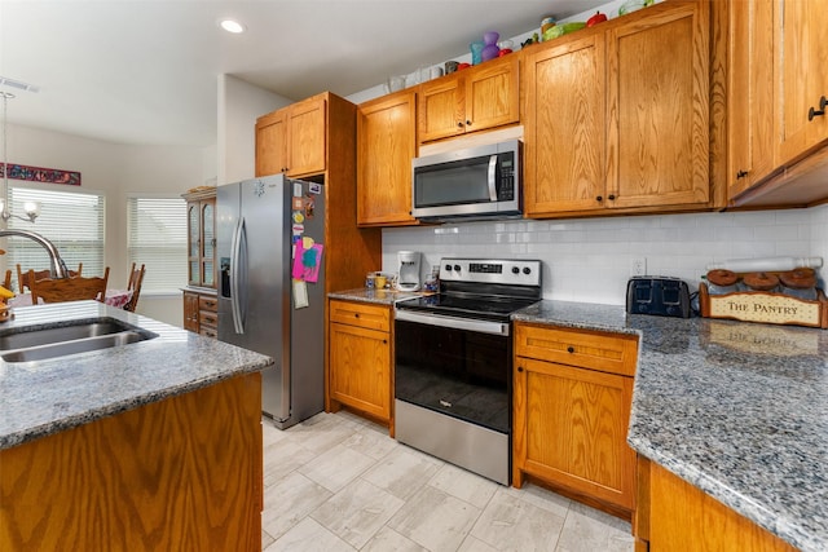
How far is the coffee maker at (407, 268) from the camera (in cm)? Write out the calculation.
Edges: (409, 251), (408, 291)
True size ~ 30.6 cm
Size in pixels = sqrt((409 - 408)**2 + (291 - 251)**2) = 40 px
Focal length ~ 370 px
Depth = focal length * true size / size in pixels = 370 * 30.6 / 40 = 283.1 cm
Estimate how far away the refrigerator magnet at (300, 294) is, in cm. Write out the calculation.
Edges: (297, 279), (301, 308)
True size ~ 20.4 cm
Size in pixels = sqrt((301 - 297)**2 + (308 - 279)**2) = 29 px
Depth = focal length * true size / size in pixels = 370 * 20.4 / 29 = 260.3 cm
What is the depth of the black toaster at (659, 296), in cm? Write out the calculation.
Edges: (625, 293), (691, 299)
True size ~ 32.2 cm
Size in pixels = sqrt((691 - 625)**2 + (299 - 293)**2) = 66 px
Depth = focal length * true size / size in pixels = 370 * 32.2 / 66 = 180.5 cm
